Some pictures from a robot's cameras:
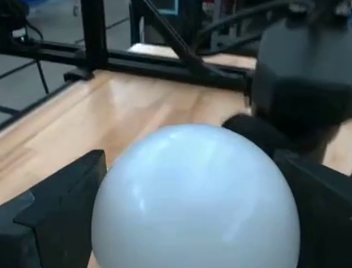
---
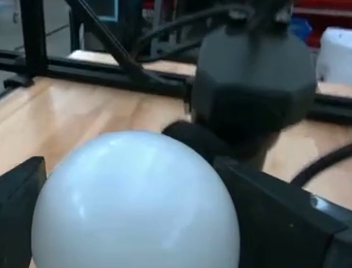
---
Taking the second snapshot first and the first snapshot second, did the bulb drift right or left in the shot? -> right
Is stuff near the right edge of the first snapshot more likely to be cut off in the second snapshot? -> no
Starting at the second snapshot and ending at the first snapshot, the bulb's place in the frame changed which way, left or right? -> right
